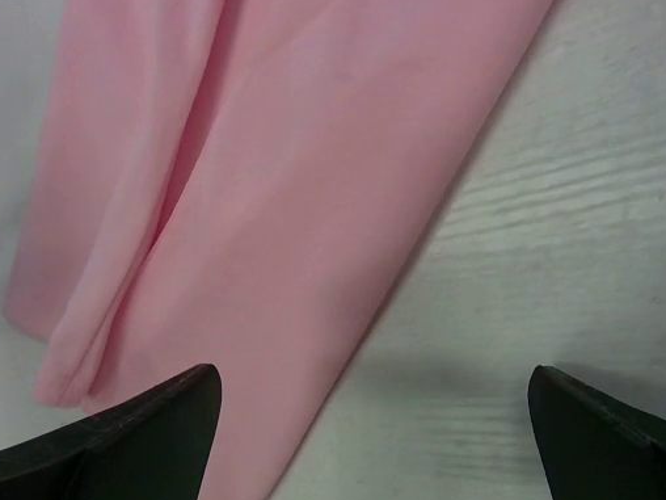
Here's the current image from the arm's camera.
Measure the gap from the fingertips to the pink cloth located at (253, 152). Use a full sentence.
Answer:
The distance from the fingertips to the pink cloth is 0.113 m.
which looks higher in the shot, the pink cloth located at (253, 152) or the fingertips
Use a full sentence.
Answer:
In the shot, the pink cloth located at (253, 152) appears higher than the fingertips.
